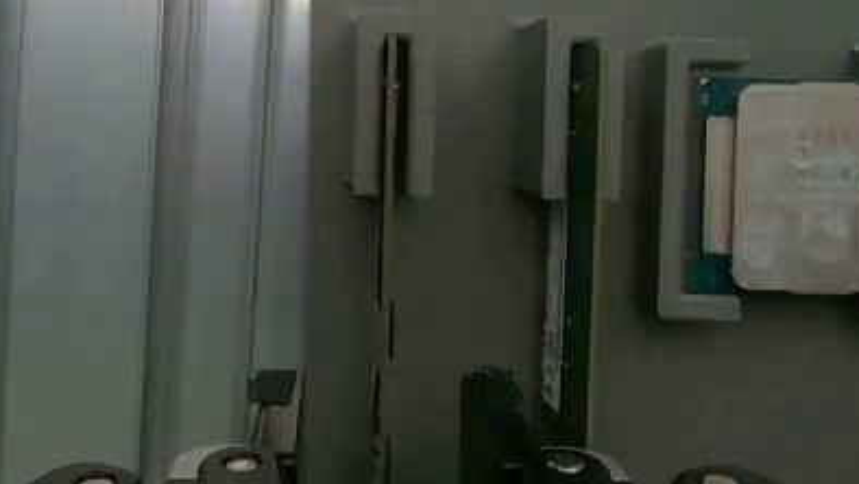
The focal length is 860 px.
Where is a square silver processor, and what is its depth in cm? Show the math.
Location: (833, 164)
Endpoints: (827, 294), (833, 84)
Apparent span = √((833 - 827)² + (294 - 84)²) = 210 px
Physical span ≈ 4.3 cm
Depth = focal length × physical span / apparent span = 860 × 4.3 / 210 = 17.6 cm
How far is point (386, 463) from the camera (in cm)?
18.0
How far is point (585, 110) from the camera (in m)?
0.165
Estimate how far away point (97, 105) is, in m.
0.194
